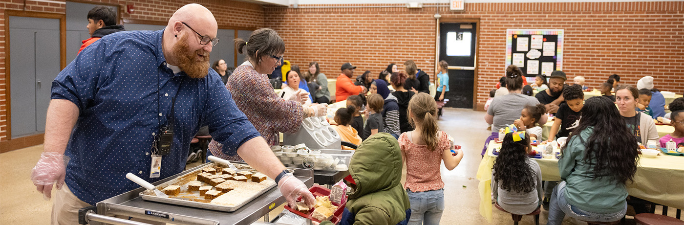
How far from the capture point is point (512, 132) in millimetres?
3965

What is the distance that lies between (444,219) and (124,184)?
3466 mm

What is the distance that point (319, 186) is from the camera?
2.52 metres

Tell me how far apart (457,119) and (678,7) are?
5432mm

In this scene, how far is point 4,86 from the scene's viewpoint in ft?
24.8

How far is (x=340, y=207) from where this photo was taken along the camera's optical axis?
2361mm

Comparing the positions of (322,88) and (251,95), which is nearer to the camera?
(251,95)

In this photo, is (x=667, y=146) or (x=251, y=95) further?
(x=667, y=146)

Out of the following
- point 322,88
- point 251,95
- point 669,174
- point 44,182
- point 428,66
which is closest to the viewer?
point 44,182

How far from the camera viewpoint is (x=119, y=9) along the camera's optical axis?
382 inches

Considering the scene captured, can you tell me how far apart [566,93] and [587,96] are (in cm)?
483

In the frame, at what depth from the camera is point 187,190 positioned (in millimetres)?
2166

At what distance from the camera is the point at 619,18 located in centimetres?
1175

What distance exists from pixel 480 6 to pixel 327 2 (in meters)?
3.94

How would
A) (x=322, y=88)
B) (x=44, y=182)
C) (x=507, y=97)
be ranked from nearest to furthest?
(x=44, y=182) < (x=507, y=97) < (x=322, y=88)

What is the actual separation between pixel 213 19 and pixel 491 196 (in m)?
3.57

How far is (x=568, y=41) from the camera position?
39.9ft

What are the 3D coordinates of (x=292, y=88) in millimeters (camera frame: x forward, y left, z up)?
(7254, 696, 339)

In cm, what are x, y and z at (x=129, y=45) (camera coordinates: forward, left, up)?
(208, 86, 27)

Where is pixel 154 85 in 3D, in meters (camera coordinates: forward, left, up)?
(2.08, 0.75, 0.11)

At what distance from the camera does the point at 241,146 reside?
7.30ft

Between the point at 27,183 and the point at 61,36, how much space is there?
327cm
